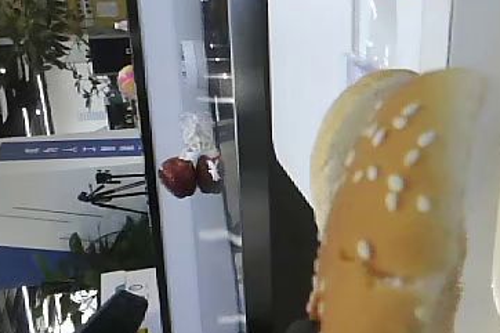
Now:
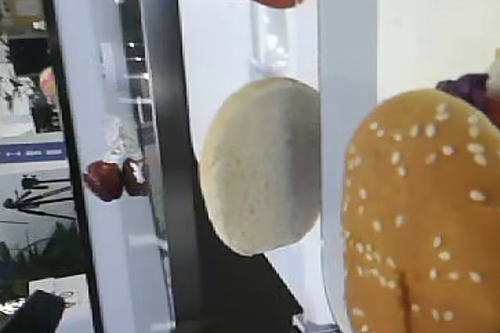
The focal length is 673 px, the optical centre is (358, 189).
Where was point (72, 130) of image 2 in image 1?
[149, 127]
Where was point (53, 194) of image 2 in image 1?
[125, 188]
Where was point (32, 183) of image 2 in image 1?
[106, 177]
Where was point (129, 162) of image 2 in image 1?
[204, 159]
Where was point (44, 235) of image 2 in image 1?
[115, 228]
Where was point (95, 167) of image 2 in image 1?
[171, 164]
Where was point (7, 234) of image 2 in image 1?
[80, 225]
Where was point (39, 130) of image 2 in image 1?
[113, 127]
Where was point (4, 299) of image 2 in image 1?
[75, 288]
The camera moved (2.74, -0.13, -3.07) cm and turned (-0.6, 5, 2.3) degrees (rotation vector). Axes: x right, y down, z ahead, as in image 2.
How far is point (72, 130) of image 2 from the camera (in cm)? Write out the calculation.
Same point in image 1: (149, 127)
Lens distortion: small
Corrected for the turn = (149, 127) rotated by (0.6, -5, -2.3) degrees = (80, 128)
Shift in x = 80 − 72 = 8 px, too small to triangulate
Estimated depth ≈ 154.3 cm
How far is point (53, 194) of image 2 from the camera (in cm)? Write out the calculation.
Same point in image 1: (125, 188)
Lens distortion: small
Corrected for the turn = (125, 188) rotated by (0.6, -5, -2.3) degrees = (57, 192)
Shift in x = 57 − 53 = 4 px, too small to triangulate
Estimated depth ≈ 485.5 cm
